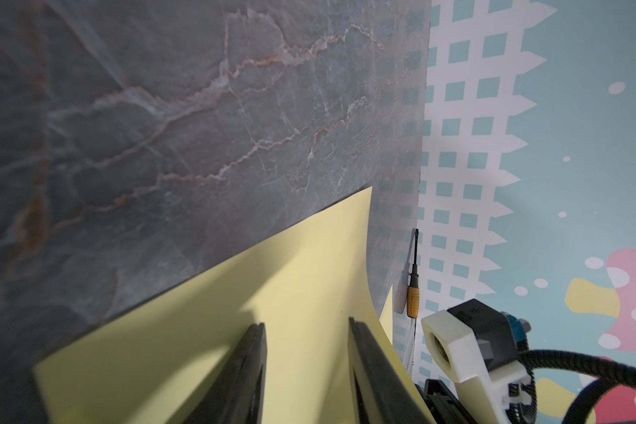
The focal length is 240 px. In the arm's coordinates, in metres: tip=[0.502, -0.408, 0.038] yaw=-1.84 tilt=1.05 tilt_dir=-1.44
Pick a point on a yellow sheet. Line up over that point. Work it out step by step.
Yellow sheet: pixel (126, 375)
Where the gripper would land: (272, 326)
Offset right in the image ~ -0.053 m
Offset up in the image ~ 0.016 m, ignoring height (the point only appears below the landing spot because of the viewpoint)
Image right, in the arm's axes = (cos(yaw), sin(yaw)) = (cos(-1.84), sin(-1.84)) = (-0.266, -0.964)
Image up, in the arm's axes = (-sin(yaw), cos(yaw)) = (0.964, -0.266)
Move = offset right * image right + offset up * image up = -0.053 * (-0.266, -0.964) + 0.016 * (0.964, -0.266) = (0.030, 0.047) m
Target = tip + move = (0.502, -0.408) + (0.030, 0.047) = (0.532, -0.361) m
Distance to move = sqrt(0.030**2 + 0.047**2) = 0.056 m
Lined up already (within 0.02 m)? 0.056 >= 0.02, so no
